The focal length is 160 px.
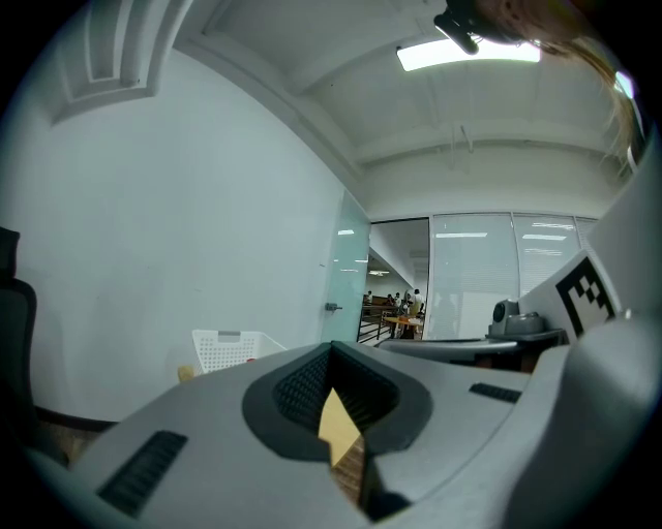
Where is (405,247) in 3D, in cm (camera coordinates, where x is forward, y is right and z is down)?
(390.5, 199.1, -47.4)

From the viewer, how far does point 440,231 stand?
1.773m

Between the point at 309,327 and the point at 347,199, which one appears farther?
the point at 347,199

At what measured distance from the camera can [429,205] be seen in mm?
1901

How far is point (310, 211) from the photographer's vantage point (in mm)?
1389

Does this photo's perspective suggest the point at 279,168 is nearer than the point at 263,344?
No

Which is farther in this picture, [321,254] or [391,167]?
[391,167]

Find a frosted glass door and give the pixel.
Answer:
(345, 278)

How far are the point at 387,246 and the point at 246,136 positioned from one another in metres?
3.240

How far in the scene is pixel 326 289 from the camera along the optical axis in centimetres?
162.0

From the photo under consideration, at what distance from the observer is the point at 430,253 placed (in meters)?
1.792

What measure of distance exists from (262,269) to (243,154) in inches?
31.76

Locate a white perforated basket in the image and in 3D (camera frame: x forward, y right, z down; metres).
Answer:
(228, 347), at (0.437, -0.348, 0.280)

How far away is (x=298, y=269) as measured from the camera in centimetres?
131.0

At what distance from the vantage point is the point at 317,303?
1.515 meters

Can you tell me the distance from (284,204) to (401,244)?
339.1 centimetres

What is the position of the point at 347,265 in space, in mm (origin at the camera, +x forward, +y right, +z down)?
(1812, 187, -2)

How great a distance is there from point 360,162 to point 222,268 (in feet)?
8.228

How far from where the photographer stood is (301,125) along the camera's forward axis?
1.398m
